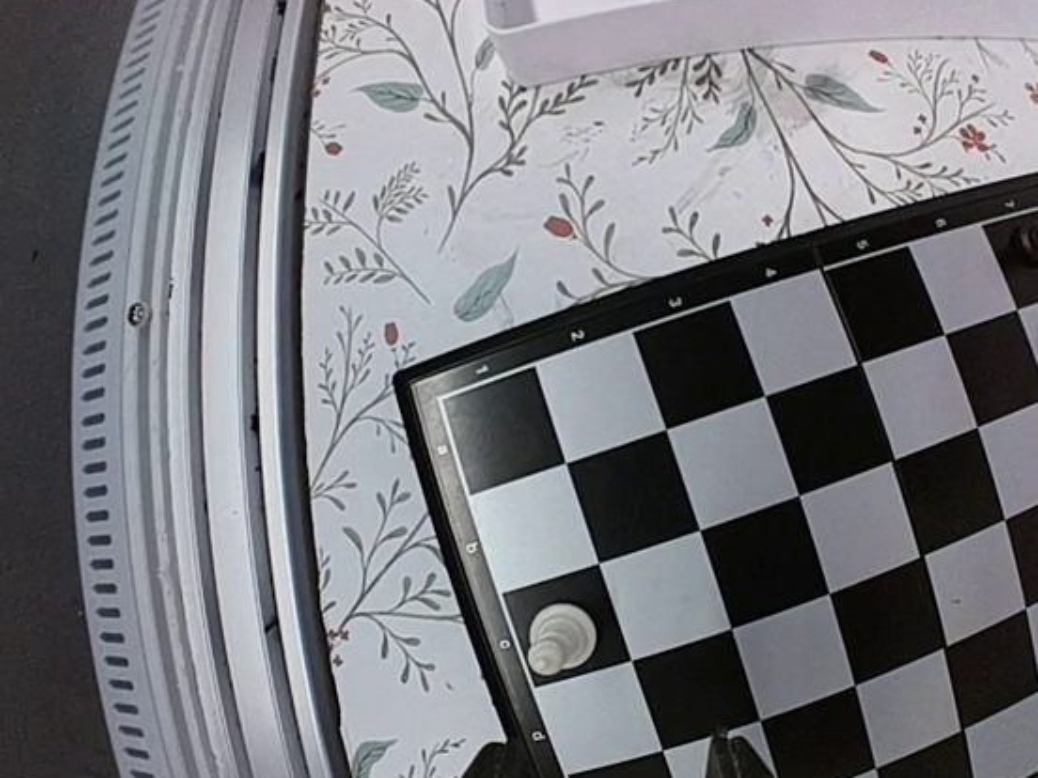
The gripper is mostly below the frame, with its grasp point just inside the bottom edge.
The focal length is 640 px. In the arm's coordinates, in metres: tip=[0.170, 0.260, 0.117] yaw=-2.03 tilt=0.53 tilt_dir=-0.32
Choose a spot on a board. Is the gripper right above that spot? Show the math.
Board: at (792, 461)
Spot straight below the gripper: (636, 639)
Offset right in the image ≈ 0.048 m
Offset up in the image ≈ 0.053 m
Image right, in the arm's axes = (cos(yaw), sin(yaw)) = (cos(-2.03), sin(-2.03)) = (-0.443, -0.896)
Image up, in the arm's axes = (-sin(yaw), cos(yaw)) = (0.896, -0.443)
Move = offset right × image right + offset up × image up = 0.048 × (-0.443, -0.896) + 0.053 × (0.896, -0.443) = (0.026, -0.066) m
Target = tip + move = (0.170, 0.260) + (0.026, -0.066) = (0.196, 0.194) m
Distance to move = √(0.026² + (-0.066)²) = 0.071 m
Lined up (within 0.02 m)? 0.071 ≥ 0.02, so no
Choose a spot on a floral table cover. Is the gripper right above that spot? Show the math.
Floral table cover: at (478, 203)
Spot straight below the gripper: (636, 639)
Offset right in the image ≈ -0.053 m
Offset up in the image ≈ 0.149 m
Image right, in the arm's axes = (cos(yaw), sin(yaw)) = (cos(-2.03), sin(-2.03)) = (-0.443, -0.896)
Image up, in the arm's axes = (-sin(yaw), cos(yaw)) = (0.896, -0.443)
Move = offset right × image right + offset up × image up = -0.053 × (-0.443, -0.896) + 0.149 × (0.896, -0.443) = (0.157, -0.019) m
Target = tip + move = (0.170, 0.260) + (0.157, -0.019) = (0.327, 0.241) m
Distance to move = √(0.157² + (-0.019)²) = 0.158 m
Lined up (within 0.02 m)? 0.158 ≥ 0.02, so no
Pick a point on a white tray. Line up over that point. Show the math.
White tray: at (550, 34)
Spot straight below the gripper: (636, 639)
Offset right in the image ≈ -0.023 m
Offset up in the image ≈ 0.204 m
Image right, in the arm's axes = (cos(yaw), sin(yaw)) = (cos(-2.03), sin(-2.03)) = (-0.443, -0.896)
Image up, in the arm's axes = (-sin(yaw), cos(yaw)) = (0.896, -0.443)
Move = offset right × image right + offset up × image up = -0.023 × (-0.443, -0.896) + 0.204 × (0.896, -0.443) = (0.193, -0.070) m
Target = tip + move = (0.170, 0.260) + (0.193, -0.070) = (0.363, 0.190) m
Distance to move = √(0.193² + (-0.070)²) = 0.205 m
Already lined up (within 0.02 m)? 0.205 ≥ 0.02, so no
